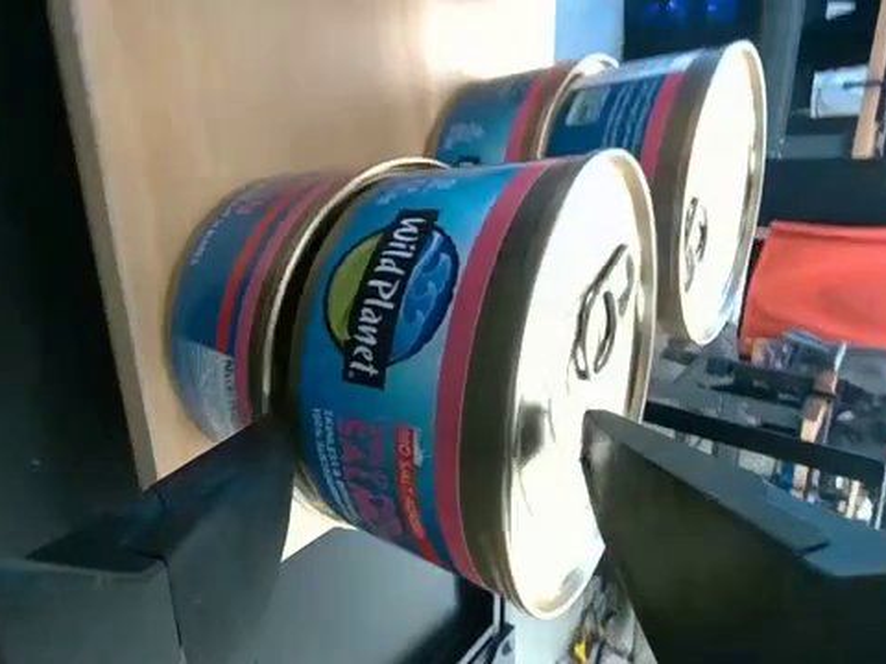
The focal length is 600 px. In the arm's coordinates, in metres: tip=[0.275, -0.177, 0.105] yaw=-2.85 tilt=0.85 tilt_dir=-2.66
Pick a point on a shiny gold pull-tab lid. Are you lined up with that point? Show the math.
Shiny gold pull-tab lid: pixel (563, 406)
Going straight down, the gripper lands at: (448, 437)
Offset right in the image: about 0.017 m
Offset up in the image: about 0.005 m
Image right, in the arm's axes = (cos(yaw), sin(yaw)) = (cos(-2.85), sin(-2.85)) = (-0.958, -0.287)
Image up, in the arm's axes = (-sin(yaw), cos(yaw)) = (0.287, -0.958)
Move = offset right * image right + offset up * image up = 0.017 * (-0.958, -0.287) + 0.005 * (0.287, -0.958) = (-0.015, -0.010) m
Goal = tip + move = (0.275, -0.177) + (-0.015, -0.010) = (0.260, -0.187) m
Length of the move = sqrt((-0.015)^2 + (-0.010)^2) = 0.018 m
Lined up (within 0.02 m)? 0.018 < 0.02, so yes
